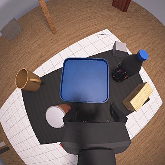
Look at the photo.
**Question:** Is the can at <56, 115> more distant from the camera than 5.4 inches? (yes/no)
**Answer:** yes

**Question:** How far does the block at <138, 96> lie from the point of view of this shot?
**Answer:** Looks like 9.6 inches.

**Question:** please estimate depth for the hex key at <102, 34>
**Answer:** 15.6 inches from the camera.

